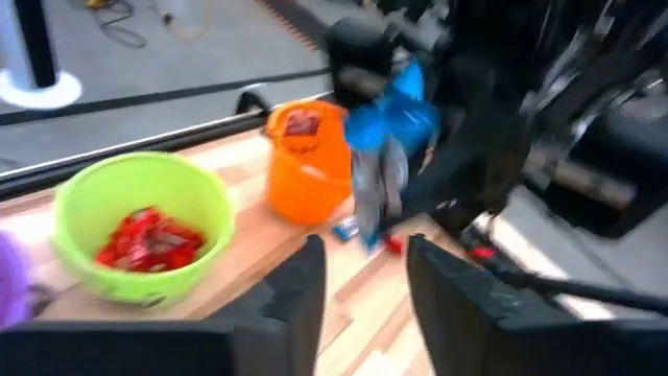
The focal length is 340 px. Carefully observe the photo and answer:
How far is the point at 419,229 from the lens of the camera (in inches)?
24.59

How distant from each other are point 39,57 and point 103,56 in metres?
0.461

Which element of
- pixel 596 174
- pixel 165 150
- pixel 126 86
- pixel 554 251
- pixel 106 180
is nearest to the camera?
pixel 596 174

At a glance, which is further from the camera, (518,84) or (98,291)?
(98,291)

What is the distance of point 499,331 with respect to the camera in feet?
0.185

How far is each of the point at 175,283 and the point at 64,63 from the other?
1.976 meters

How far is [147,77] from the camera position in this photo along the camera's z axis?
1845 mm

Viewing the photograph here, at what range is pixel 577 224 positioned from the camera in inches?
6.74

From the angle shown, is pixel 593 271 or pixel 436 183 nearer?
pixel 436 183

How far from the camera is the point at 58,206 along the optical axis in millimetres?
284

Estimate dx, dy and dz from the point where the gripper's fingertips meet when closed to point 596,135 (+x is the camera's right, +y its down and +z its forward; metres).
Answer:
(0.106, -0.044, 0.040)

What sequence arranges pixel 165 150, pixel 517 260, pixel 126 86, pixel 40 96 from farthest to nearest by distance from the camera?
1. pixel 126 86
2. pixel 40 96
3. pixel 517 260
4. pixel 165 150

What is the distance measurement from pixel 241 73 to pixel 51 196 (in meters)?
2.023

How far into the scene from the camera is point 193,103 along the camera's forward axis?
1853 mm

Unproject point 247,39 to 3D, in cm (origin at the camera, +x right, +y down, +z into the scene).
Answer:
(-68.6, -117.2, 259.1)

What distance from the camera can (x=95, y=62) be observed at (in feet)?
5.780

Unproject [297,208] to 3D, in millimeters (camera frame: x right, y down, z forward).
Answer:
(-54, 24, 473)

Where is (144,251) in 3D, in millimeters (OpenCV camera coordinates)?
(-206, 64, 359)

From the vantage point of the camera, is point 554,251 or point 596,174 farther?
point 554,251

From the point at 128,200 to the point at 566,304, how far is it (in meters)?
0.742

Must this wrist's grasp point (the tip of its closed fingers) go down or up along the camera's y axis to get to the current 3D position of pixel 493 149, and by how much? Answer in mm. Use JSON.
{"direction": "up", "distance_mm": 39}

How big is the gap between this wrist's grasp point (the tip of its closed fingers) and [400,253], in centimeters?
46.5

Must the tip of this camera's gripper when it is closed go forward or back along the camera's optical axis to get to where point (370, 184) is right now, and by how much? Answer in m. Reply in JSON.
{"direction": "forward", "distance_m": 0.045}

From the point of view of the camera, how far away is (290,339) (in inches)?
2.40

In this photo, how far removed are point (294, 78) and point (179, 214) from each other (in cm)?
223.9

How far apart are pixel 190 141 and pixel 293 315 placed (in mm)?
526

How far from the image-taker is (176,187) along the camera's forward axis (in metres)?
0.383
